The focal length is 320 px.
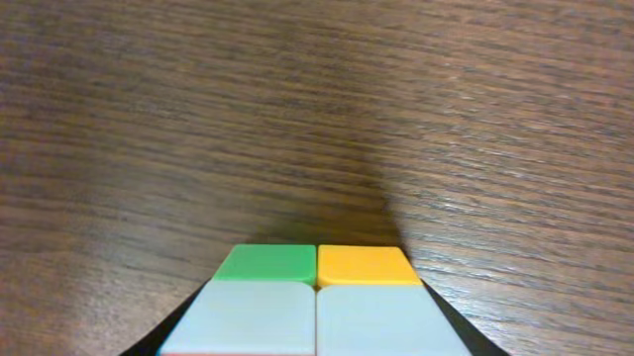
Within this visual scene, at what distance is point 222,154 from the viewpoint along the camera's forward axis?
0.096 metres

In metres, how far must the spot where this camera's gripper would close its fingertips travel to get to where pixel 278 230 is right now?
0.021

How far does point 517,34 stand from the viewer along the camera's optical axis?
8.8cm

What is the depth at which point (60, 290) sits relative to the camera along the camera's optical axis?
104 millimetres

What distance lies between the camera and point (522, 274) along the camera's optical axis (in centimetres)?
9.8

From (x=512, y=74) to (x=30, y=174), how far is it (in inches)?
5.77

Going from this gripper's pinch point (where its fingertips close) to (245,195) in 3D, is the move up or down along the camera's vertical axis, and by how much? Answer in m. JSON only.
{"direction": "up", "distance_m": 0.029}

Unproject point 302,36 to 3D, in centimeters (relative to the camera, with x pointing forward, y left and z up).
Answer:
(9.0, 0.3, 4.0)

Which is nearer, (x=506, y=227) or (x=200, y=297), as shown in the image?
(x=200, y=297)

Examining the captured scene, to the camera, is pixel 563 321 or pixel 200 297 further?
pixel 563 321

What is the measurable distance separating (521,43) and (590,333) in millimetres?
92

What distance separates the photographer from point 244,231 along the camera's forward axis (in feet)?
0.324

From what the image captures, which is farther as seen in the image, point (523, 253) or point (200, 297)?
point (523, 253)

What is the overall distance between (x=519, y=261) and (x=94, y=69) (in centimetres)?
13.9

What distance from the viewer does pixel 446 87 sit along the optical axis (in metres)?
0.091

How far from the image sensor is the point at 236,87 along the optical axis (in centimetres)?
9.3

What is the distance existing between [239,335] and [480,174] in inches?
3.06

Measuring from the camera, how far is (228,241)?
0.326ft

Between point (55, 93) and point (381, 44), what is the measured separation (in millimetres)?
97

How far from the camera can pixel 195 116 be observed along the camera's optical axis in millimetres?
94

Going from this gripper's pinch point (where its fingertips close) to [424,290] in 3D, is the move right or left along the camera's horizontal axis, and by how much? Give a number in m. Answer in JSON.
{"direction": "right", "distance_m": 0.026}

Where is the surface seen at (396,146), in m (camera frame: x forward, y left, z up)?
(0.093, -0.024, 0.009)

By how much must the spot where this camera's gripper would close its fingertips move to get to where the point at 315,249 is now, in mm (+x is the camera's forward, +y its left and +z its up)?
(-1, -1, 14)

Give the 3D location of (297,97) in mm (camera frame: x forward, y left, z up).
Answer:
(92, 5, 23)

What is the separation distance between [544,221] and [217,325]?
9.5cm
